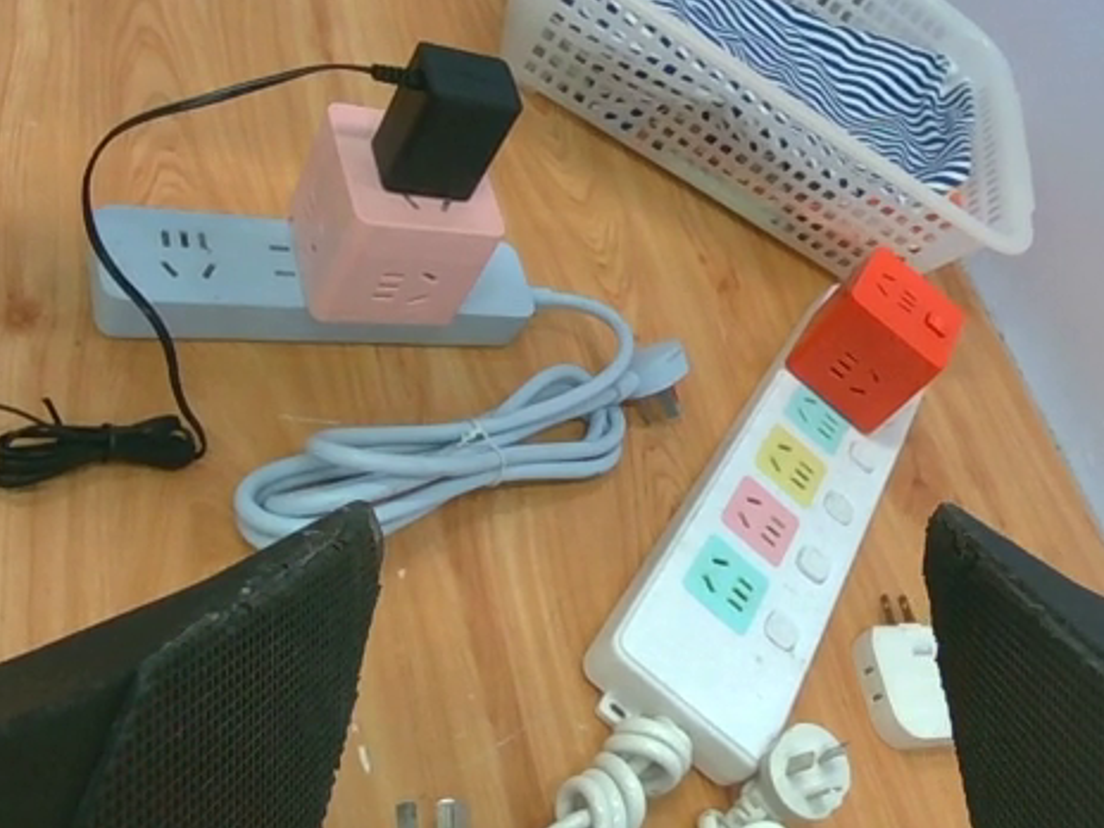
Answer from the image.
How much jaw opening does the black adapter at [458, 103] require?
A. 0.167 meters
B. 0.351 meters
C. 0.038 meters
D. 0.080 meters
C.
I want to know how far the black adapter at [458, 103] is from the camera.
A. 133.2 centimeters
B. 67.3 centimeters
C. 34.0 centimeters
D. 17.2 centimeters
C.
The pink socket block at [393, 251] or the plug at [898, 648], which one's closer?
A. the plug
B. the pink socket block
B.
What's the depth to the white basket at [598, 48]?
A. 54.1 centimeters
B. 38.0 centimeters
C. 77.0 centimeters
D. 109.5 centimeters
A.
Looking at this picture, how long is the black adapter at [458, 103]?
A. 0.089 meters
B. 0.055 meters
B.
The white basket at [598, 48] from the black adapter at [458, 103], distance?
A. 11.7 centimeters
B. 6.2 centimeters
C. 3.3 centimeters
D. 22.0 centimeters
D.
